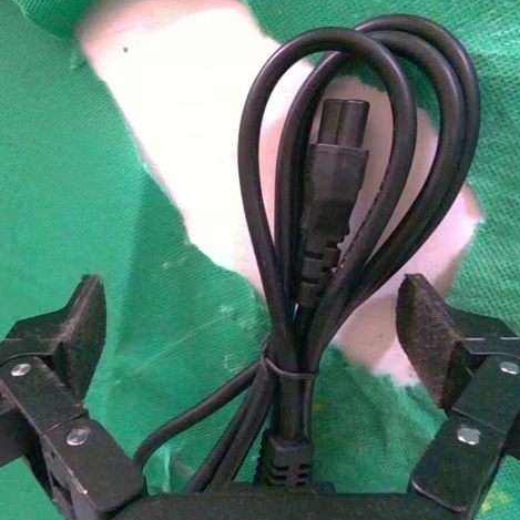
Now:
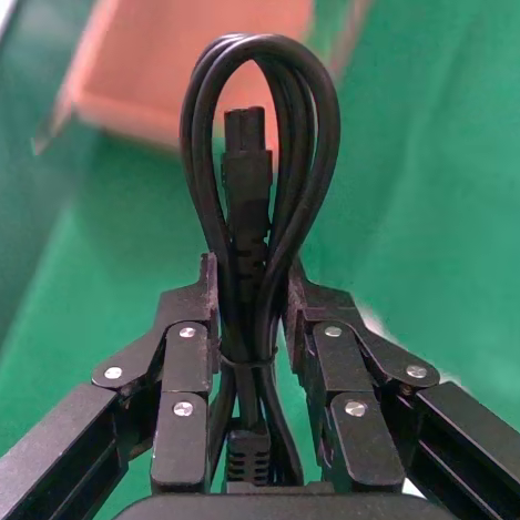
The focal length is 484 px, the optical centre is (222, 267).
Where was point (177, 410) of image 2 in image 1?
on the gripper
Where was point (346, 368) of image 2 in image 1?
on the gripper
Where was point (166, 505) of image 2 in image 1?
on the gripper
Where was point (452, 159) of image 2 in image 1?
out of view
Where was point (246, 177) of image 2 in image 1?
moved
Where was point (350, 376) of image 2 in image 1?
on the gripper
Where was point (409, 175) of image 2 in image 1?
out of view
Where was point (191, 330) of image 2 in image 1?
on the gripper
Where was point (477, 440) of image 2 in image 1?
on the gripper
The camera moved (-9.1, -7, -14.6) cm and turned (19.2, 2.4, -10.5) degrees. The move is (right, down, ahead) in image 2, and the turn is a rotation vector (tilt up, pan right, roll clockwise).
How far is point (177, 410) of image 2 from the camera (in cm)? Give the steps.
Match in image 1: it moves with the camera, so can't triangulate
Estimated depth ≈ 9.2 cm
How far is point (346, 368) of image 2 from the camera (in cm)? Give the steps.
Match in image 1: it moves with the camera, so can't triangulate
Estimated depth ≈ 10.5 cm
